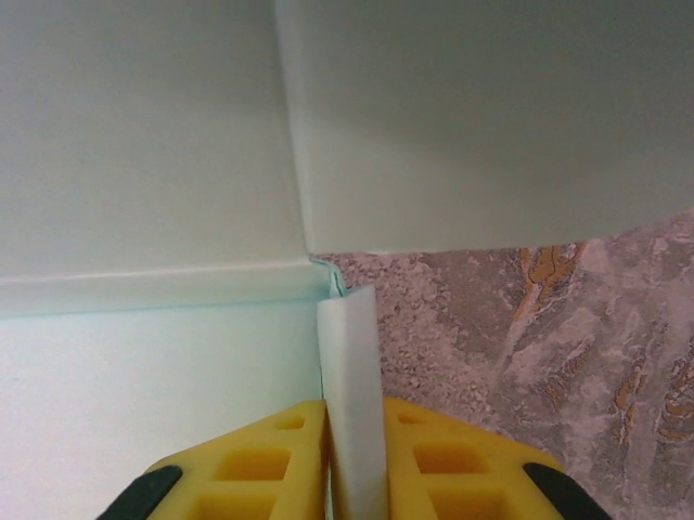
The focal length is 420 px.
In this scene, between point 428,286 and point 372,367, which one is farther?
point 428,286

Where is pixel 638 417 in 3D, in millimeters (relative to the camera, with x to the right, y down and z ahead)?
(71, 39, 103)

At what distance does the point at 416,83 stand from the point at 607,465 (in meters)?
0.105

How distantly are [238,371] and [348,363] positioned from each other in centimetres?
4.5

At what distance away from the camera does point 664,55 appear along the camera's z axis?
107 millimetres

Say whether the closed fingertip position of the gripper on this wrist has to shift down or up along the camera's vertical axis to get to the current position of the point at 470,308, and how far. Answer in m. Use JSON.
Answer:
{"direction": "up", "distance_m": 0.024}

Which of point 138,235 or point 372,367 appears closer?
point 372,367

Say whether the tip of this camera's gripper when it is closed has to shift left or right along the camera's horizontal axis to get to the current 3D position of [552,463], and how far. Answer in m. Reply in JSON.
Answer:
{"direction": "right", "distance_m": 0.030}

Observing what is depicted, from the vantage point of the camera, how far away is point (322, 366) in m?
0.091

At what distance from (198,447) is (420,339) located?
55 mm

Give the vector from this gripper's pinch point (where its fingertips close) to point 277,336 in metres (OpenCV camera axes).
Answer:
(-0.018, -0.017, 0.008)

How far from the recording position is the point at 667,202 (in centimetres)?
10.8

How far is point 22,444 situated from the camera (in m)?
0.099

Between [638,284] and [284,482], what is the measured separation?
9.8cm

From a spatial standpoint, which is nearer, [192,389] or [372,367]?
[372,367]

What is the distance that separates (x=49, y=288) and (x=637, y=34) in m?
0.160

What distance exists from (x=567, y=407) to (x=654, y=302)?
35mm

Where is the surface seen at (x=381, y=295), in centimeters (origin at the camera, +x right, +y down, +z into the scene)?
(0.8, 0.9, 10.4)

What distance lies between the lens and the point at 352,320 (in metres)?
0.066

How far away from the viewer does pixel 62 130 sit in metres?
0.103

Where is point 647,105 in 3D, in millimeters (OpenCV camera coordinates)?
(76, -39, 106)

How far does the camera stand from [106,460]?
0.100 m

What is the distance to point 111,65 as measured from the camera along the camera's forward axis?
10.4cm

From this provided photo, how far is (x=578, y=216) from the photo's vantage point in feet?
0.348

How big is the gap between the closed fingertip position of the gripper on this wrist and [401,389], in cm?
1.5
